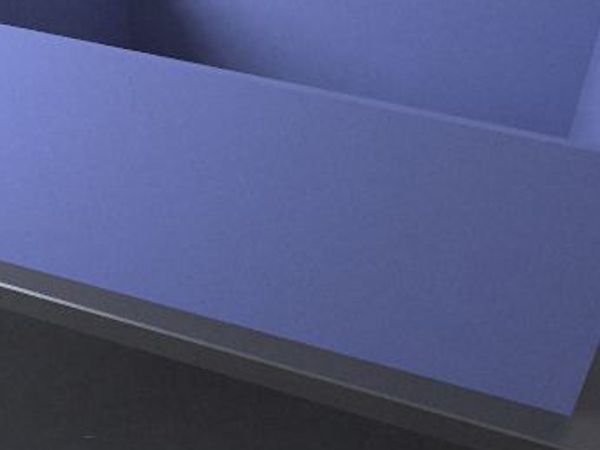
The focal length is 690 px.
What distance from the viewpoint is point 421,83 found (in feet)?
2.70

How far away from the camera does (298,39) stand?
33.24 inches

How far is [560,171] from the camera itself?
413 millimetres

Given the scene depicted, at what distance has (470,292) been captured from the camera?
19.13 inches

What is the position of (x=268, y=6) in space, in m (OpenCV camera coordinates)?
(-0.039, -0.270, 0.833)

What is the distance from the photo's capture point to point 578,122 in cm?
74.1

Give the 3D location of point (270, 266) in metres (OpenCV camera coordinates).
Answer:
(-0.022, 0.031, 0.533)

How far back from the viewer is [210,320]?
22.93 inches

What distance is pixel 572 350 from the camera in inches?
19.10

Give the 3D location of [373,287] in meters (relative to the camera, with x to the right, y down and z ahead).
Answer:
(0.055, 0.046, 0.512)

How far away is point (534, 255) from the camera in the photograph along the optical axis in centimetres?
45.2

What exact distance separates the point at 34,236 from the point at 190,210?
0.16 m

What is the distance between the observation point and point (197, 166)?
50.2 centimetres
